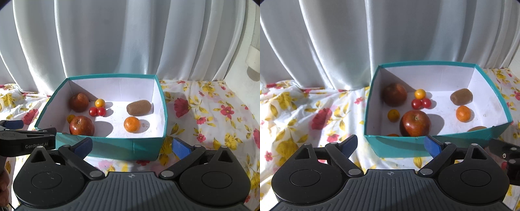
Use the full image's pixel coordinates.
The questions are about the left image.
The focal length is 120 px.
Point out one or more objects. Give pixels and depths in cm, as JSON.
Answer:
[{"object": "yellow tomato", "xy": [100, 102], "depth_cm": 37.9}]

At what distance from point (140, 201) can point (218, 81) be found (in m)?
0.667

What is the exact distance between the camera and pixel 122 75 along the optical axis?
1.123 feet

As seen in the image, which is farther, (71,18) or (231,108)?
(231,108)

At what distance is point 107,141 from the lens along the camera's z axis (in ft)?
0.673

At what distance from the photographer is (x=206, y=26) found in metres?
0.292

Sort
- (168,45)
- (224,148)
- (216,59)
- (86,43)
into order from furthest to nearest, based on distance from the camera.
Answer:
(216,59)
(168,45)
(86,43)
(224,148)

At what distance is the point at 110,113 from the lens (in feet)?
1.246

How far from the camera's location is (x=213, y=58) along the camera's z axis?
0.410 metres

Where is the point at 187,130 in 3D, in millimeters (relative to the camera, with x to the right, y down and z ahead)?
(162, 61, 324)

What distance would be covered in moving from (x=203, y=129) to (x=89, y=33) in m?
0.458

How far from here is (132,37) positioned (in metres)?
0.340

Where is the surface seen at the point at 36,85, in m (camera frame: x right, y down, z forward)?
(-0.427, -0.110, 0.415)

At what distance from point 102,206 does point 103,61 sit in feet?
1.396

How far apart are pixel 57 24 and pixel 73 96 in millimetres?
244

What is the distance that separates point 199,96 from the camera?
420 mm

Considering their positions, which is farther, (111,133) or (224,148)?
(111,133)

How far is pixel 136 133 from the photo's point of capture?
32.8cm
